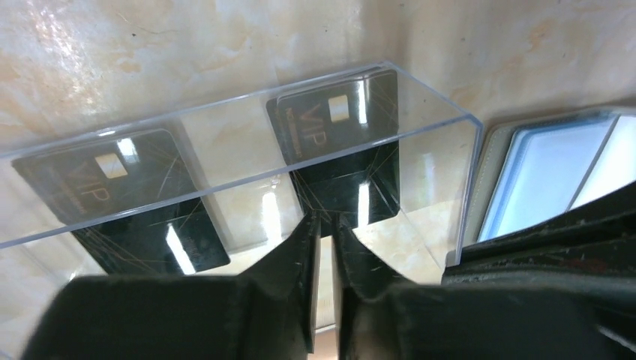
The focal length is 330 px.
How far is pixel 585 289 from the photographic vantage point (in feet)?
0.335

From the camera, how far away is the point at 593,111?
19.0cm

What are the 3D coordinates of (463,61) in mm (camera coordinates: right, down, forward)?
(67, -57, 154)

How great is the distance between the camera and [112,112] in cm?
13.0

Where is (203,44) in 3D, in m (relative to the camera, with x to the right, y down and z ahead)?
(-0.046, -0.052, 0.124)

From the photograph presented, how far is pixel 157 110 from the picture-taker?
13.4cm

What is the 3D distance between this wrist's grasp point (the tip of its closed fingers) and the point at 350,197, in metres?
0.037

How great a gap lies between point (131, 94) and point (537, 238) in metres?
0.165

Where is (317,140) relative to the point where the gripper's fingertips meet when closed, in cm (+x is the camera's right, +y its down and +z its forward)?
(-0.3, -3.8, 0.9)

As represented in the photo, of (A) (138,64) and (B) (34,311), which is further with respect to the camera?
(B) (34,311)

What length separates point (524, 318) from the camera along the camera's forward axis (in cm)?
3.1

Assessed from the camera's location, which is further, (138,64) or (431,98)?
(431,98)

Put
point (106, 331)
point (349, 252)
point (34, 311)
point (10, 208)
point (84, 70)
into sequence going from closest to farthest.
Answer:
point (106, 331) < point (349, 252) < point (84, 70) < point (10, 208) < point (34, 311)

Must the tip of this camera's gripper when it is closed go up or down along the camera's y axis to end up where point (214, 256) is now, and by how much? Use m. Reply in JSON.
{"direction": "down", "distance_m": 0.023}

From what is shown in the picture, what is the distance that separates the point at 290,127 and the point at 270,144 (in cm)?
1.3

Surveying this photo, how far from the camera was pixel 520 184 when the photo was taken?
0.653 feet

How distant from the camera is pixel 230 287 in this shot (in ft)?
0.109

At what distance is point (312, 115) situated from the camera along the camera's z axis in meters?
0.150

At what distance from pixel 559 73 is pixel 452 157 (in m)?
0.070

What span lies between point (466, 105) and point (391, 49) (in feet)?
0.181

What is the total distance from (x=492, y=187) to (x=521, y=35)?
89mm

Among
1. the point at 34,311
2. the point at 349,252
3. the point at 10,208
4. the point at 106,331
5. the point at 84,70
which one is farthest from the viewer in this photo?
the point at 34,311

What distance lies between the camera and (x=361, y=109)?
15.3cm

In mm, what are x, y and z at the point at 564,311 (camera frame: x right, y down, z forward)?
(23, 13, 31)

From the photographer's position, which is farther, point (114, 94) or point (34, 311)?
point (34, 311)

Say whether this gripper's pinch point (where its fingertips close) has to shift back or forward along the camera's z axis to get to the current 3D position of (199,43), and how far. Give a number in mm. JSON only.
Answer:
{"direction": "back", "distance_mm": 26}

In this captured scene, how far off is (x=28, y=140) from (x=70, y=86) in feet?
0.101
